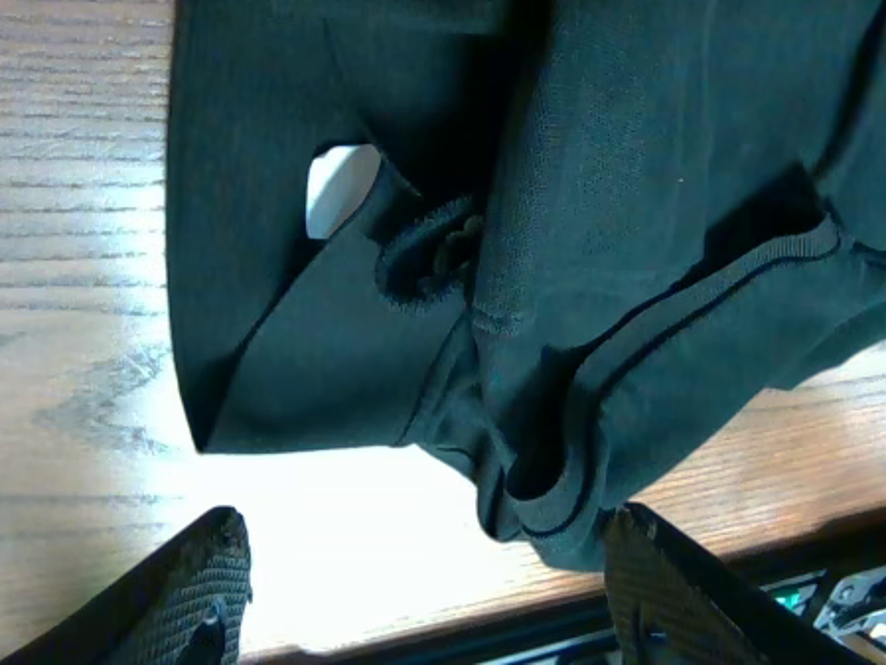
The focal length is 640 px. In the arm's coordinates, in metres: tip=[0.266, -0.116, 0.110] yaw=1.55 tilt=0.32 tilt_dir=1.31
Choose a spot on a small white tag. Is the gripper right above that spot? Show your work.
Small white tag: at (342, 168)
Spot straight below the gripper: (308, 230)
Error right in the image ≈ 0.011 m
Error up in the image ≈ 0.018 m
Image right, in the arm's axes = (cos(yaw), sin(yaw)) = (cos(1.55), sin(1.55)) = (0.021, 1.000)
Image up, in the arm's axes = (-sin(yaw), cos(yaw)) = (-1.000, 0.021)
Move = error right × image right + error up × image up = 0.011 × (0.021, 1.000) + 0.018 × (-1.000, 0.021) = (-0.018, 0.011) m
New position = tip + move = (0.266, -0.116) + (-0.018, 0.011) = (0.248, -0.105) m
Distance to move = √((-0.018)² + 0.011²) = 0.021 m
Lined up (within 0.02 m)? 0.021 ≥ 0.02, so no
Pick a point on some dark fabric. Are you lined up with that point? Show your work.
Dark fabric: at (715, 182)
Spot straight below the gripper: (308, 230)
Error right in the image ≈ 0.142 m
Error up in the image ≈ 0.004 m
Image right, in the arm's axes = (cos(yaw), sin(yaw)) = (cos(1.55), sin(1.55)) = (0.021, 1.000)
Image up, in the arm's axes = (-sin(yaw), cos(yaw)) = (-1.000, 0.021)
Move = error right × image right + error up × image up = 0.142 × (0.021, 1.000) + 0.004 × (-1.000, 0.021) = (-0.001, 0.142) m
New position = tip + move = (0.266, -0.116) + (-0.001, 0.142) = (0.265, 0.026) m
Distance to move = √((-0.001)² + 0.142²) = 0.142 m
Lined up (within 0.02 m)? 0.142 ≥ 0.02, so no
